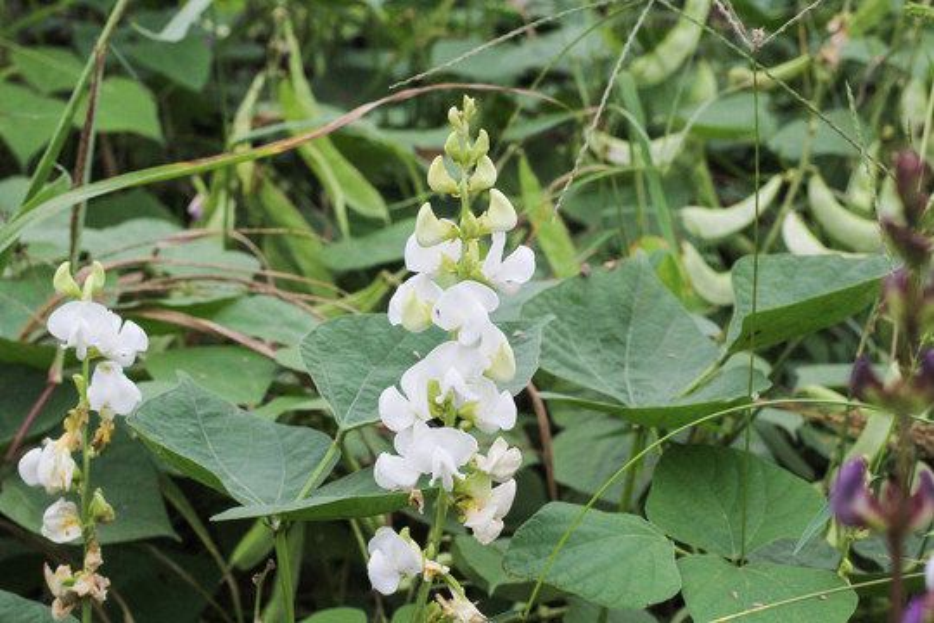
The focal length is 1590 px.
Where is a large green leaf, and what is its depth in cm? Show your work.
Pixel: (386, 360)
Opposite edges: (307, 367), (538, 343)
Size in the image = sqrt((538 - 307)^2 + (367 - 343)^2) = 232 px
Real size: about 9.9 cm
Depth = focal length * real size / size in the image = 1590 * 9.9 / 232 = 67.8 cm
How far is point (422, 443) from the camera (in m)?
0.52
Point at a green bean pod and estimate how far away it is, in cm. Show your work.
Pixel: (729, 215)
Opposite edges: (687, 231), (777, 194)
Size in the image = sqrt((777 - 687)^2 + (231 - 194)^2) = 97 px
Real size: about 6.3 cm
Depth = focal length * real size / size in the image = 1590 * 6.3 / 97 = 103.3 cm
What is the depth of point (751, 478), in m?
0.69
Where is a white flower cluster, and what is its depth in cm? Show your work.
Pixel: (452, 364)
Opposite edges: (445, 606), (466, 104)
Size in the image = sqrt((466 - 445)^2 + (606 - 104)^2) = 502 px
Real size: about 16.8 cm
Depth = focal length * real size / size in the image = 1590 * 16.8 / 502 = 53.2 cm
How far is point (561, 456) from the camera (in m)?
0.81
